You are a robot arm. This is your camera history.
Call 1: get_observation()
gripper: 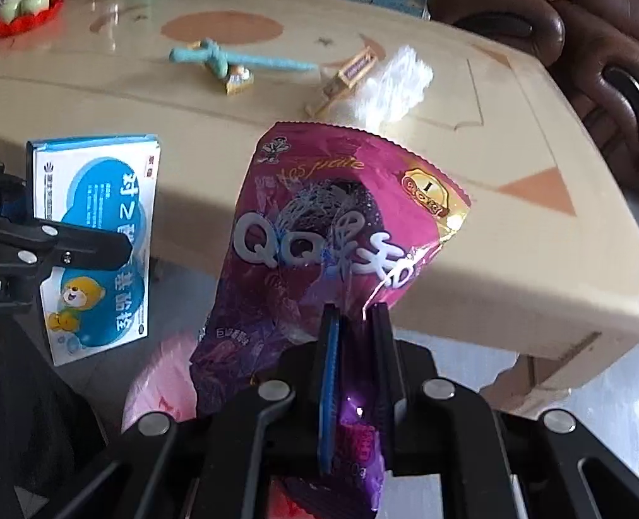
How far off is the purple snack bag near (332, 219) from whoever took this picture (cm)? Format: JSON {"value_cm": 14.1}
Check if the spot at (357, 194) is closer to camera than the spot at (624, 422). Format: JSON {"value": true}
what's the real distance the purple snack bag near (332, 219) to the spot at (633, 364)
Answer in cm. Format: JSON {"value_cm": 107.4}
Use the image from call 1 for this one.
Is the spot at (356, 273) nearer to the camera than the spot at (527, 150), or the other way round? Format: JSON {"value": "spot at (356, 273)"}
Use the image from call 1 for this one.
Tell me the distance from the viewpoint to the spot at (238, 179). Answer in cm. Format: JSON {"value_cm": 30.6}
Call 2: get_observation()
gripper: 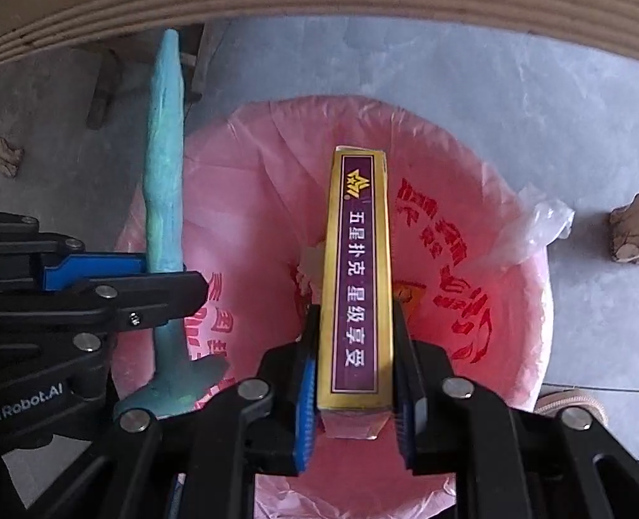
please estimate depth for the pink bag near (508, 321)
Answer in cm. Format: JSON {"value_cm": 19.7}
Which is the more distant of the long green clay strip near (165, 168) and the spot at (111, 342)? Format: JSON {"value": "long green clay strip near (165, 168)"}
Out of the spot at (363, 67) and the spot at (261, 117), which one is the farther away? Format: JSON {"value": "spot at (363, 67)"}
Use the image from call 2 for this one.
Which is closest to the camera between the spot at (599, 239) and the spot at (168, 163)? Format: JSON {"value": "spot at (168, 163)"}
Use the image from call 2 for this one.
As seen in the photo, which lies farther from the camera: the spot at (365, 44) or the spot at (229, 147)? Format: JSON {"value": "spot at (365, 44)"}
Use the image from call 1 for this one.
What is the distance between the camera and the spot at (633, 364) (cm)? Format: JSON {"value_cm": 75.8}
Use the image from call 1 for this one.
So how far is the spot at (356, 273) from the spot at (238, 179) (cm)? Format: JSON {"value_cm": 21.2}
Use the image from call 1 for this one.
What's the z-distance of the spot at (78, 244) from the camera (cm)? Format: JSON {"value_cm": 13.5}
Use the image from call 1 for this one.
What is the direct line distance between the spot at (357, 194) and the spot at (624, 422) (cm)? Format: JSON {"value_cm": 96.9}
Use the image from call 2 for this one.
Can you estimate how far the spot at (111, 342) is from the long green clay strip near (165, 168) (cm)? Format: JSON {"value_cm": 6.1}
